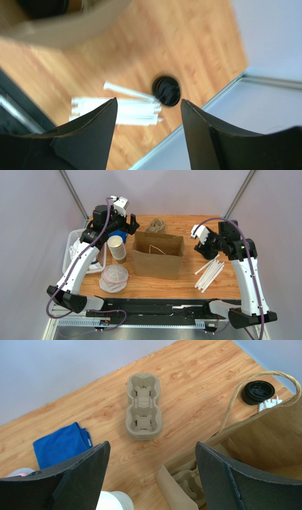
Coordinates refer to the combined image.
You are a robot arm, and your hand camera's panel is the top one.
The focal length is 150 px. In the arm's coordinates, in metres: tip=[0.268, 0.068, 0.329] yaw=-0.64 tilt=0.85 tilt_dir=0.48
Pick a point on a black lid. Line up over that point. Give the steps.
Black lid: pixel (166, 91)
Where the gripper would land: (100, 77)
Offset right in the picture ≈ 0.184 m
Offset up in the picture ≈ -0.049 m
Picture right, in the arm's axes = (cos(yaw), sin(yaw)) = (cos(-0.64), sin(-0.64)) = (0.802, -0.597)
Picture up, in the arm's axes = (-sin(yaw), cos(yaw)) = (0.597, 0.802)
Move = offset right * picture right + offset up * picture up = 0.184 * (0.802, -0.597) + (-0.049) * (0.597, 0.802) = (0.118, -0.149) m
Target = tip + move = (0.268, 0.068) + (0.118, -0.149) = (0.386, -0.081) m
Distance to move = sqrt(0.118^2 + (-0.149)^2) = 0.190 m
Lined up before moving (within 0.02 m)? 0.190 >= 0.02, so no
